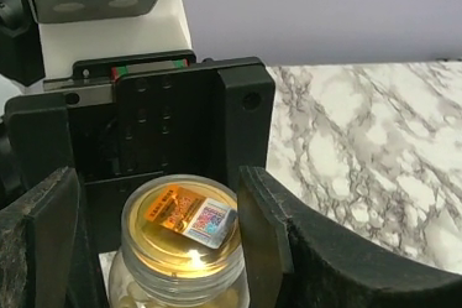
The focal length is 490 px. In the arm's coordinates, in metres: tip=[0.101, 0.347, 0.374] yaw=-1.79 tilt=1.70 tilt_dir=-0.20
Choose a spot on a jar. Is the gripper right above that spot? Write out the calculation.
Jar: at (179, 296)
Going straight down, the gripper lands at: (155, 194)
Offset right in the picture ≈ 0.008 m
Offset up in the picture ≈ -0.028 m
Picture right, in the arm's axes = (cos(yaw), sin(yaw)) = (cos(-1.79), sin(-1.79)) = (-0.217, -0.976)
Picture up, in the arm's axes = (-sin(yaw), cos(yaw)) = (0.976, -0.217)
Move = offset right * picture right + offset up * picture up = 0.008 * (-0.217, -0.976) + (-0.028) * (0.976, -0.217) = (-0.029, -0.002) m
Target = tip + move = (0.101, 0.347) + (-0.029, -0.002) = (0.072, 0.345) m
Distance to move = sqrt((-0.029)^2 + (-0.002)^2) = 0.029 m
Lined up (within 0.02 m)? 0.029 >= 0.02, so no
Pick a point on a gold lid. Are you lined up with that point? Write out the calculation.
Gold lid: at (168, 252)
Going straight down, the gripper lands at: (155, 194)
Offset right in the picture ≈ 0.004 m
Offset up in the picture ≈ -0.020 m
Picture right, in the arm's axes = (cos(yaw), sin(yaw)) = (cos(-1.79), sin(-1.79)) = (-0.217, -0.976)
Picture up, in the arm's axes = (-sin(yaw), cos(yaw)) = (0.976, -0.217)
Move = offset right * picture right + offset up * picture up = 0.004 * (-0.217, -0.976) + (-0.020) * (0.976, -0.217) = (-0.020, 0.000) m
Target = tip + move = (0.101, 0.347) + (-0.020, 0.000) = (0.081, 0.347) m
Distance to move = sqrt((-0.020)^2 + 0.000^2) = 0.02000 m
Lined up (within 0.02 m)? 0.02000 >= 0.02, so no
